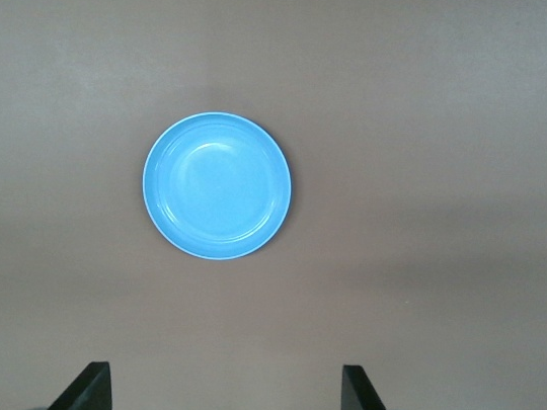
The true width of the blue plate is 19.9 centimetres.
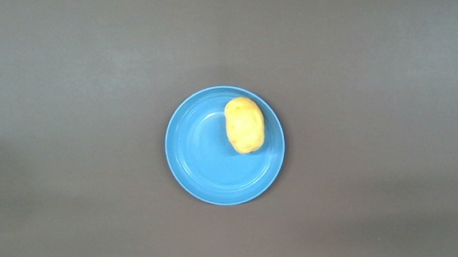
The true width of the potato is 6.0 centimetres.
